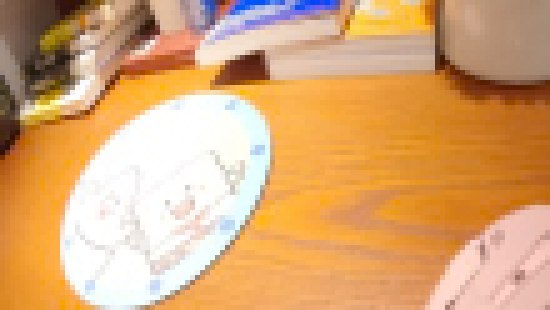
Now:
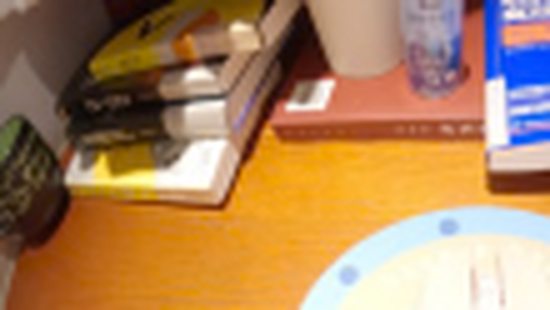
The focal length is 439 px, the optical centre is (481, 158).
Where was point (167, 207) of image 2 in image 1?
[65, 121]
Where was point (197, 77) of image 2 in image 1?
[85, 39]
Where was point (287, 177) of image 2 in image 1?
[122, 95]
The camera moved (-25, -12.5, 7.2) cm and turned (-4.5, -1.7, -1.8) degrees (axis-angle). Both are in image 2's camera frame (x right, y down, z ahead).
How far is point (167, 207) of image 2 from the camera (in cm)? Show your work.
In image 1: (65, 121)
Lens distortion: too large to triangulate
Depth ≈ 27.1 cm
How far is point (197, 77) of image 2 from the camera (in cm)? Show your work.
In image 1: (85, 39)
Lens distortion: too large to triangulate
Depth ≈ 25.6 cm
